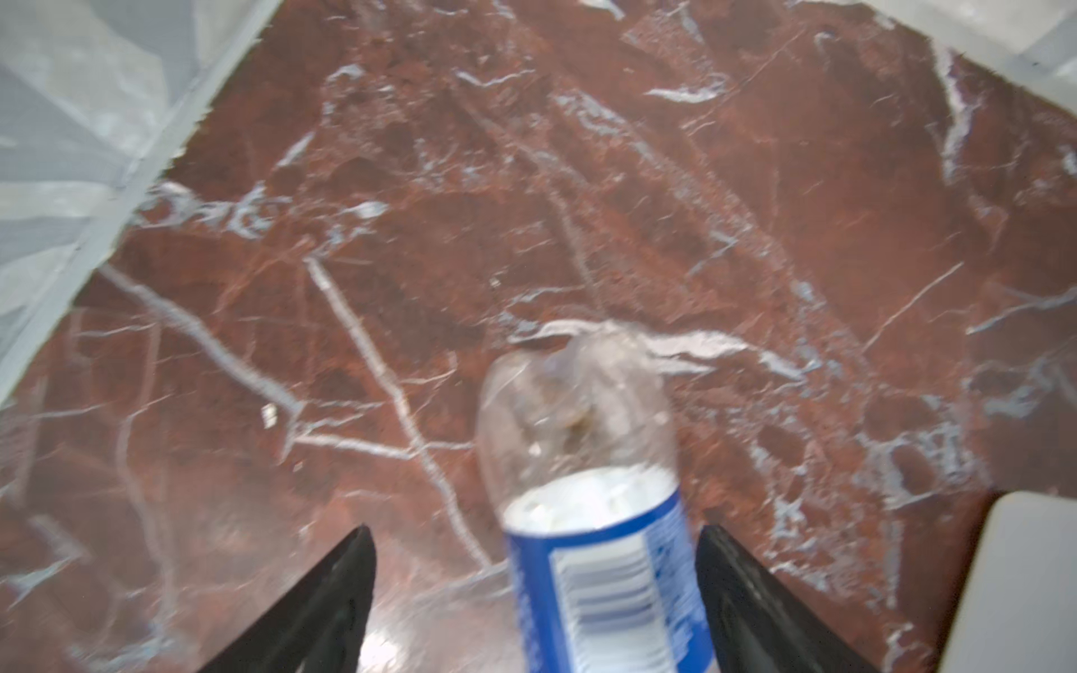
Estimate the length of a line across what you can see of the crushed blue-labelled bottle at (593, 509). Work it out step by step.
True size ≈ 5.2 cm
Opposite edges: (502, 526), (678, 494)
Size in pixels = √((678 - 502)² + (526 - 494)²) = 179 px
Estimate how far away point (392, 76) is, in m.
0.173
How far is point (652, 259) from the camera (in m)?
0.164
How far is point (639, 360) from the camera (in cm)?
15.9
